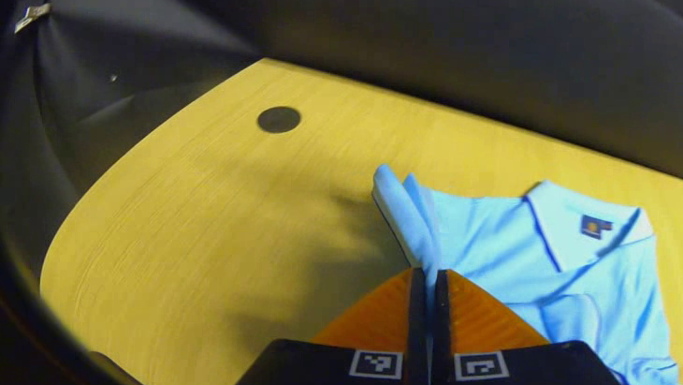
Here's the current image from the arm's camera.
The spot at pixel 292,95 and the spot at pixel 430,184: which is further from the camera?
spot at pixel 292,95

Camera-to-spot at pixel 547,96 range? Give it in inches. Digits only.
10.1

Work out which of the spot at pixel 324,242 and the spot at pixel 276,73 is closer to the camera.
spot at pixel 324,242

